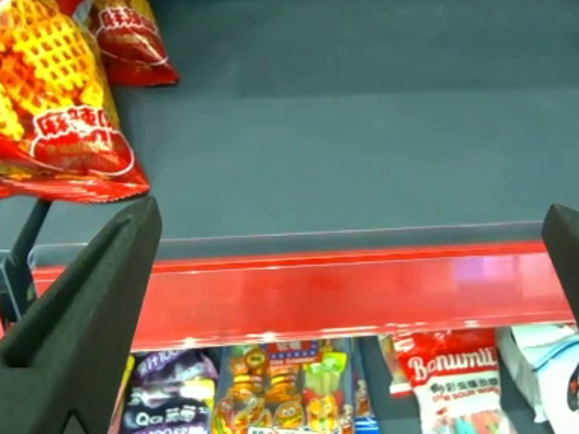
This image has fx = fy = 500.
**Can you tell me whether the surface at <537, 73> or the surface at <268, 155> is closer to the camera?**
the surface at <268, 155>

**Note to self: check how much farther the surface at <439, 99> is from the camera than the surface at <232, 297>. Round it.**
roughly 9 cm

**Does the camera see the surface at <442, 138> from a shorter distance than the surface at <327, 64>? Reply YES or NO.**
YES

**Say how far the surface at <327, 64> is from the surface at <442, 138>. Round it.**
roughly 11 cm

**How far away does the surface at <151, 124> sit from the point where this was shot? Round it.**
roughly 29 cm

